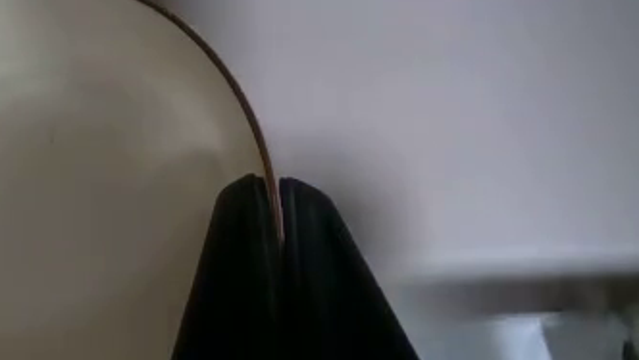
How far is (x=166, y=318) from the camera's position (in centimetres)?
14.8

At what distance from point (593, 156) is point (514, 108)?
0.03 m

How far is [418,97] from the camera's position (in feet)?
0.62

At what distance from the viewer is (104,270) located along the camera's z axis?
0.509 ft

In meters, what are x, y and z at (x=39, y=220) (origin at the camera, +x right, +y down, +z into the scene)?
(-0.075, 0.011, 0.159)

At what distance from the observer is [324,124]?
0.19 m

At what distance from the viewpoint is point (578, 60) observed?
192mm

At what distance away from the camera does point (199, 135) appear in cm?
15.3

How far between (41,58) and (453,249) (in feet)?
0.40

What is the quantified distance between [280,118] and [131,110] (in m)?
0.05

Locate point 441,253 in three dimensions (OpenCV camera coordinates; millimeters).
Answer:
(33, 20, 179)

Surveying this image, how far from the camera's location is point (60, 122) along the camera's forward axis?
161mm

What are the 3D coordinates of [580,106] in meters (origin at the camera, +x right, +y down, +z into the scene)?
(0.071, -0.020, 0.188)

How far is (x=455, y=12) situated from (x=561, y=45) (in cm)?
3.1

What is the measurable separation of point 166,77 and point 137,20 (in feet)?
0.05

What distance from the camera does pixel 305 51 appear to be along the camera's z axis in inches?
7.65

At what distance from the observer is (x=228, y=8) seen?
0.20 m

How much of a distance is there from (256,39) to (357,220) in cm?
6.4
